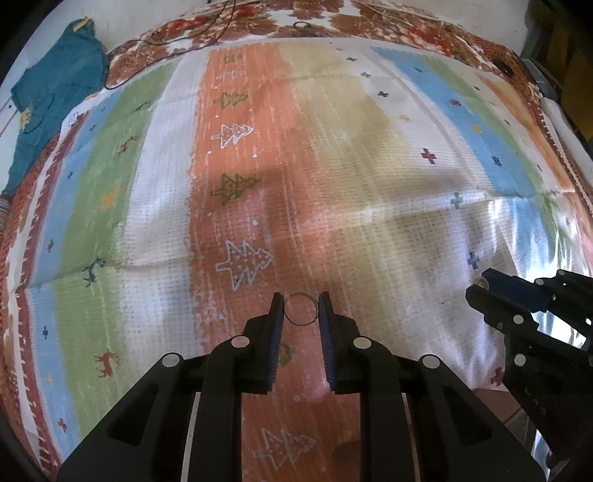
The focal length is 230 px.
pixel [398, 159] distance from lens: 0.188 m
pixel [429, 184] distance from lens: 0.179 m
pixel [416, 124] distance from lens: 0.212 m
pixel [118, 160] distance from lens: 0.190 m
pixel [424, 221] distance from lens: 0.168 m
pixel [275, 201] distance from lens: 0.173 m
